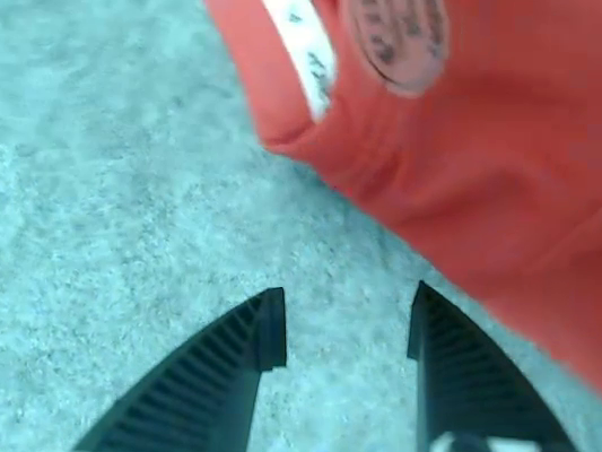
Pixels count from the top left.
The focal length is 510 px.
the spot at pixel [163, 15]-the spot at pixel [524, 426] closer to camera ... the spot at pixel [524, 426]
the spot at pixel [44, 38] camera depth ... 0.181 meters
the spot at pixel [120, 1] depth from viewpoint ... 0.172 meters
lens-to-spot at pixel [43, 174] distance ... 0.188 meters
